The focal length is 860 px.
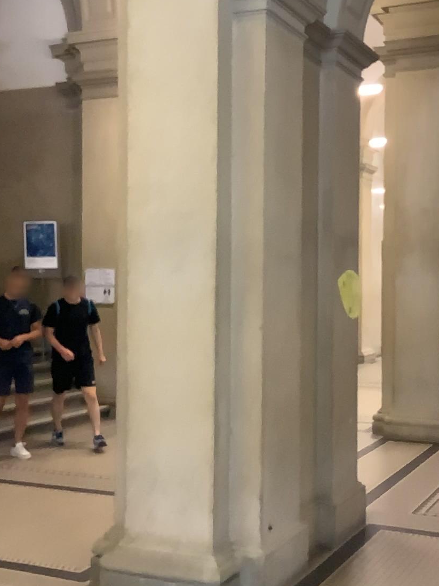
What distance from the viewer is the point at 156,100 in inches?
175

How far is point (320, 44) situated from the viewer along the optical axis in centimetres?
482

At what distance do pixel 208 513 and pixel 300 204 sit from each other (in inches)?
68.4

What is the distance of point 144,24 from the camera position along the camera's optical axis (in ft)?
14.8

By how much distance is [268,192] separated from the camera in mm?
4685

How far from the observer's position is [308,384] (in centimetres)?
484

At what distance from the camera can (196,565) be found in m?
4.36

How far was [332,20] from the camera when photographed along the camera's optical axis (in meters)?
4.80

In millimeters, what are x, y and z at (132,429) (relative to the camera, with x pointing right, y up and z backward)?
(-454, -711, -4543)

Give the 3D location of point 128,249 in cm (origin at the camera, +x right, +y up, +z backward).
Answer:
(-49, 24, -463)

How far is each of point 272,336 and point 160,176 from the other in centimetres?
106

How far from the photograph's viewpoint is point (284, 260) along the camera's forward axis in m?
4.74

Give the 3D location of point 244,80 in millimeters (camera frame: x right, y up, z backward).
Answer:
(130, 1117, -4508)

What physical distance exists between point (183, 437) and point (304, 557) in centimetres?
105

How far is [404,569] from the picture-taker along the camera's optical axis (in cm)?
473
